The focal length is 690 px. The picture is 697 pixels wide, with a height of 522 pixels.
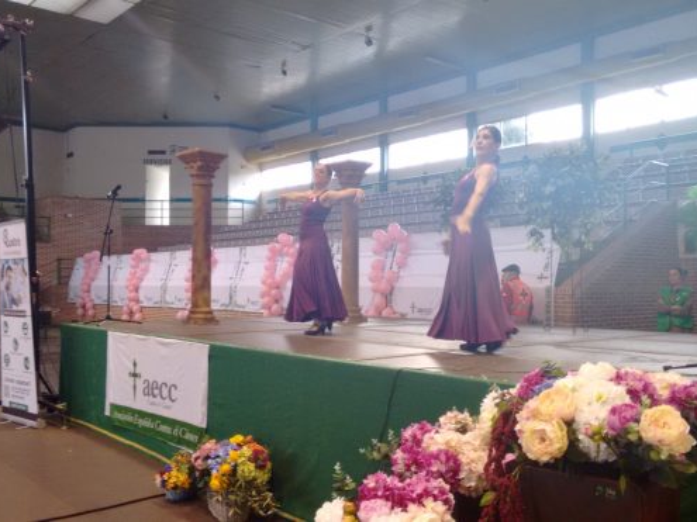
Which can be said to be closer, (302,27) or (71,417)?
(71,417)

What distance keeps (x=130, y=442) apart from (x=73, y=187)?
1647 cm

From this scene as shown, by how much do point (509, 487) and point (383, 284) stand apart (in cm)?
675

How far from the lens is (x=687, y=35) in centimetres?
1130

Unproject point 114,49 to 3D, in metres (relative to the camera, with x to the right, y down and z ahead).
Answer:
(-4.51, -4.09, 13.51)

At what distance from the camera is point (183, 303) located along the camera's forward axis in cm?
1150

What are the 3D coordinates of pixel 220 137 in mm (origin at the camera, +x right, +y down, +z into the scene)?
(-3626, -3516, 19680)

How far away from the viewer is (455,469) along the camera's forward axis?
191cm

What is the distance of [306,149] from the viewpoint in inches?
703

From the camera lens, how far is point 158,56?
45.7 ft

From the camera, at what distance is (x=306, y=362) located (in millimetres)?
3289

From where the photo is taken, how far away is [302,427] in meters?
3.27

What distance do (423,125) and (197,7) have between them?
605cm

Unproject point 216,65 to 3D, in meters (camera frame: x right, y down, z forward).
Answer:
(-2.75, -4.07, 14.43)

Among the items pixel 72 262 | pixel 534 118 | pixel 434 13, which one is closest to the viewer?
pixel 434 13

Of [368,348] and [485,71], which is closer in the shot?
[368,348]

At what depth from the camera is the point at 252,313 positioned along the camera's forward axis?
1043cm

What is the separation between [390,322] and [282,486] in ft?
11.1

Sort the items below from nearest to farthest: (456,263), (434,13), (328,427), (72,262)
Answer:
(328,427) → (456,263) → (434,13) → (72,262)

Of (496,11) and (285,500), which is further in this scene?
(496,11)

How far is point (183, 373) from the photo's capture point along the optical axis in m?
4.17

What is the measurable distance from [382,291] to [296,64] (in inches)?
300

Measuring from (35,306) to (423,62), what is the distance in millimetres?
10993
